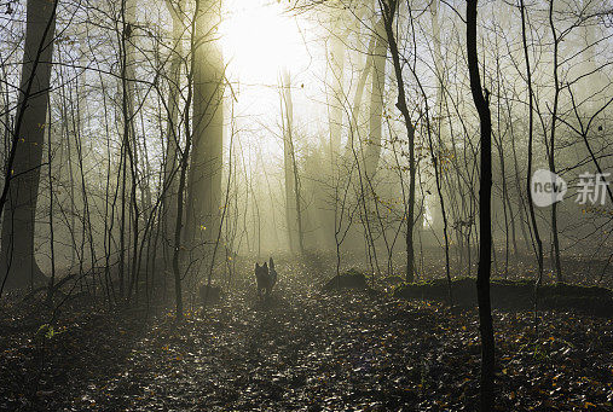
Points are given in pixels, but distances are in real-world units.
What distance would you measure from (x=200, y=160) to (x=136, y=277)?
11.9 feet

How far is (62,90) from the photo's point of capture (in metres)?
10.6

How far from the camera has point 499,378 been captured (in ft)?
14.9

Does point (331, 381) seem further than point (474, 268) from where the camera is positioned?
No

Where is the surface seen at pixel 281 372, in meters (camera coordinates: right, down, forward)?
(-0.27, 1.83, 5.89)

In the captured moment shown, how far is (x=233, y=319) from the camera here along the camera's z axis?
8.45 m

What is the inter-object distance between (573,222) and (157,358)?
16.9 metres

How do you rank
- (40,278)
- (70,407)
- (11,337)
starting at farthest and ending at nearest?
(40,278) > (11,337) > (70,407)

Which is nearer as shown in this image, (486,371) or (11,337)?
(486,371)

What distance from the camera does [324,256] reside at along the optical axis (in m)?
16.4

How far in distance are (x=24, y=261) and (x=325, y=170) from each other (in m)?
13.3

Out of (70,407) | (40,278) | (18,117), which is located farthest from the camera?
(40,278)

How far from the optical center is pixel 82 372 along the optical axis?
17.9 feet

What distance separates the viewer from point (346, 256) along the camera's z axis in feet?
54.3

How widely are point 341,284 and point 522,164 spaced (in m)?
13.6

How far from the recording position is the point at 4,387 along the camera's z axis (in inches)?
183

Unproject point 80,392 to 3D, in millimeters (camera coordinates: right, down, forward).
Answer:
(-2096, 1725, 5021)

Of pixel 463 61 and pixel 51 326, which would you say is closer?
pixel 51 326

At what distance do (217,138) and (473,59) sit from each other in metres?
8.85

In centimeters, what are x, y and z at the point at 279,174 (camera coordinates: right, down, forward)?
(-155, -186, 3113)

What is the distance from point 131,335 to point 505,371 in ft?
15.1

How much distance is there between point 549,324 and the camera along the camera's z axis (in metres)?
6.10

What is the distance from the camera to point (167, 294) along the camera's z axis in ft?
31.3
